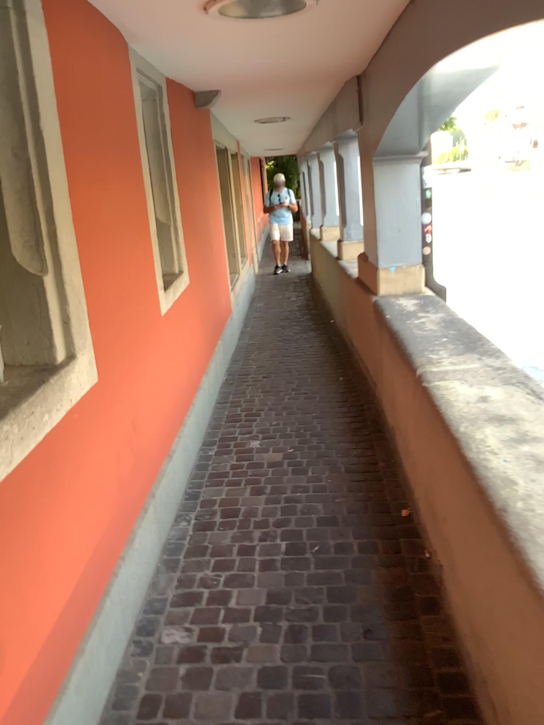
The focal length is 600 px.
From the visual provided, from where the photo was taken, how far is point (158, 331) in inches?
109

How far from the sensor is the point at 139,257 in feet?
8.17

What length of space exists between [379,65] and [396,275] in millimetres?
1390

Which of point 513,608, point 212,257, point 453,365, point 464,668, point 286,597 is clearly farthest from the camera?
point 212,257

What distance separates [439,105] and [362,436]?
1.81 m

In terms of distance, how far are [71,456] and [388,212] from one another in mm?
2862

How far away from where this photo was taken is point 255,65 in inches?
126

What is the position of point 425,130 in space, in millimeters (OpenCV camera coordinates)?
(759, -1150, 2990)

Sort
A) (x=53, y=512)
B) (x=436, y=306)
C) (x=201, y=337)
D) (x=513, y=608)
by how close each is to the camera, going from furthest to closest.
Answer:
(x=201, y=337), (x=436, y=306), (x=53, y=512), (x=513, y=608)

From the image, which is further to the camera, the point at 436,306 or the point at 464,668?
the point at 436,306

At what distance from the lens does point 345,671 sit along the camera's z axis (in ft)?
5.94

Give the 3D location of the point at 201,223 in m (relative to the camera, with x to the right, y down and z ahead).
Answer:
(-0.51, -0.97, 4.27)

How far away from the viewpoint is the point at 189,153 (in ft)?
13.2

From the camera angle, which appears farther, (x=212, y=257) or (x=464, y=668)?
(x=212, y=257)

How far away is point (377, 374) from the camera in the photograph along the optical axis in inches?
150

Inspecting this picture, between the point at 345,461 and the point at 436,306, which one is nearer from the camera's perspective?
the point at 345,461

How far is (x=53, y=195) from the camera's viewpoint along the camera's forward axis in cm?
166

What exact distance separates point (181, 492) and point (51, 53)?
6.29 feet

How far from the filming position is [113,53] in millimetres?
2178

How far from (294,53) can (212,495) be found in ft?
7.26

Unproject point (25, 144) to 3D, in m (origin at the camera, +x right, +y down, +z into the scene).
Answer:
(-0.66, -0.57, 1.59)

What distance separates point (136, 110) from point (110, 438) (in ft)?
4.68

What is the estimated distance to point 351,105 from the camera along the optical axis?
14.0 ft
